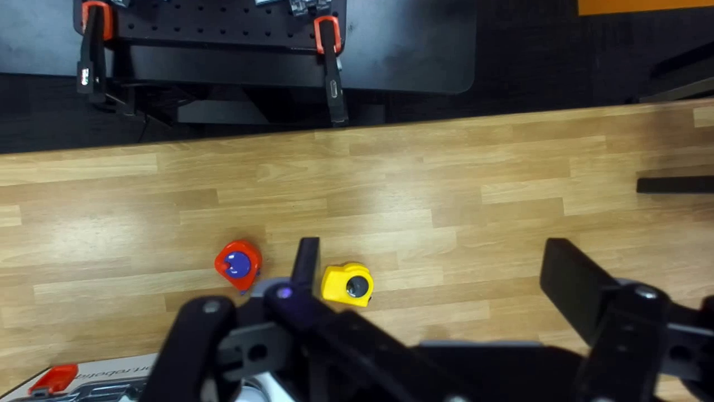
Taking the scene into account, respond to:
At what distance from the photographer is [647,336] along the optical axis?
3.54 inches

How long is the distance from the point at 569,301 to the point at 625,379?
2.74 inches

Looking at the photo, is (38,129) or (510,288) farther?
(38,129)

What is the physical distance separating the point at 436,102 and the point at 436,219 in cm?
80.0

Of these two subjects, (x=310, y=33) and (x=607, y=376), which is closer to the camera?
(x=607, y=376)

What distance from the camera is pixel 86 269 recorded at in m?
0.542

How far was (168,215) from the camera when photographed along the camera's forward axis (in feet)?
1.789

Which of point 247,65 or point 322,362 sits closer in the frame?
point 322,362

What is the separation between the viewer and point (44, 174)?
0.534 m

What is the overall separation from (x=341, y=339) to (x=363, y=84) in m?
0.437

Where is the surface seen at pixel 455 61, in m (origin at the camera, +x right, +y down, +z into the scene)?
(0.118, -0.172, 0.496)

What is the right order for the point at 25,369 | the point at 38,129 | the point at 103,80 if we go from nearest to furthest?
the point at 103,80 < the point at 25,369 < the point at 38,129

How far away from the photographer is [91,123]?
1244 mm

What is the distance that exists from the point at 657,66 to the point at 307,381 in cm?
66.2

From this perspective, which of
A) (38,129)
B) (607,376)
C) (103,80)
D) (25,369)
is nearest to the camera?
(607,376)

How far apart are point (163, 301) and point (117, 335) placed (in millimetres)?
75

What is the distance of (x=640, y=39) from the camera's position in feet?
4.317

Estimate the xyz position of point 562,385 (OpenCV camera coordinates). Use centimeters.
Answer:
(4.2, 3.7, 8.4)

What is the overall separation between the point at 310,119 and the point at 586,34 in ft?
3.016

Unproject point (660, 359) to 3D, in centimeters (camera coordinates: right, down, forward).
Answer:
(6.3, 3.2, 8.5)

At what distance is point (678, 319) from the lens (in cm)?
11.1

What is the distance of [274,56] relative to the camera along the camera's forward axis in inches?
18.90

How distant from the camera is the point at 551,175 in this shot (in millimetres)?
571
